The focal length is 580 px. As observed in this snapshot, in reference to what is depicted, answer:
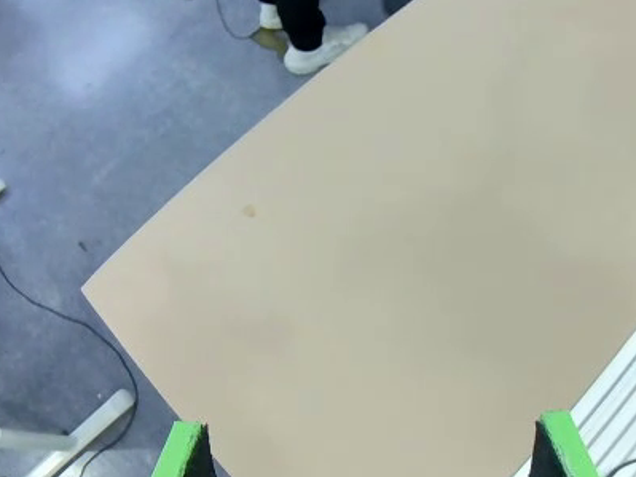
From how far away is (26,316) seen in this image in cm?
181.1

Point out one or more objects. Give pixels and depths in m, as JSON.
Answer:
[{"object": "tan table", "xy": [455, 198], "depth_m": 0.782}]

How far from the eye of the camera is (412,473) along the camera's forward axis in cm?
66.1

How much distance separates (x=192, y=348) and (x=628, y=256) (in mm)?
612

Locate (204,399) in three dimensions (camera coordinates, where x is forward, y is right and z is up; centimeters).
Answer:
(73.1, -15.1, -20.9)

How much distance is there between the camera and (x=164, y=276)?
2.626 feet

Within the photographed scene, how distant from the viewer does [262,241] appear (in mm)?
798

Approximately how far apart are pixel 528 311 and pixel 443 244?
144 mm

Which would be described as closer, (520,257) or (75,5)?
(520,257)

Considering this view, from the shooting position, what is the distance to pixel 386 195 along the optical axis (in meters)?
0.798

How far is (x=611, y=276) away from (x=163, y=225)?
0.636m

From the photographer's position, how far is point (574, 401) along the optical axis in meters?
0.661

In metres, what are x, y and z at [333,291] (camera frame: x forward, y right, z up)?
(0.759, 0.021, -0.069)

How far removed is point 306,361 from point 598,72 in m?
0.637

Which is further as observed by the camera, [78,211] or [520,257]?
[78,211]

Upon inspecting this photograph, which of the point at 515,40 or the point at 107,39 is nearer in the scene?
the point at 515,40

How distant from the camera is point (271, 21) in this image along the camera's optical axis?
1.989 m

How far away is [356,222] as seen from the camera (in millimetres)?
789
